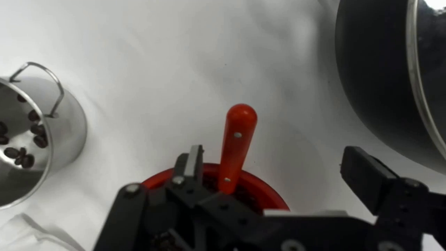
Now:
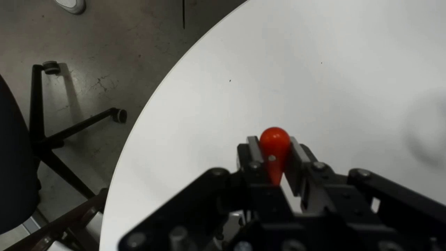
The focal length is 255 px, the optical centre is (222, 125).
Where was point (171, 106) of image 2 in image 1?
out of view
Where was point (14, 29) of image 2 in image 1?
out of view
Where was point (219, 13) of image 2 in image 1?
out of view
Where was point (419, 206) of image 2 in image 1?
on the gripper
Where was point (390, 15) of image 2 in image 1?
out of view
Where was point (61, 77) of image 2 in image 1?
out of view
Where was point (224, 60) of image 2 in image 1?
out of view
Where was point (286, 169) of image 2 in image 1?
on the gripper
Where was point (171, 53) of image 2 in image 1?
out of view
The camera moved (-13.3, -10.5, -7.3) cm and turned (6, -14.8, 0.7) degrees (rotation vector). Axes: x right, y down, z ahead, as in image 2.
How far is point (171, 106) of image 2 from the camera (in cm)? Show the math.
In image 1: out of view, so can't triangulate
Depth by eye ~ 34.9 cm
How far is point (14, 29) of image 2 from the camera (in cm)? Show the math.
In image 1: out of view, so can't triangulate
Depth by eye ~ 124.8 cm
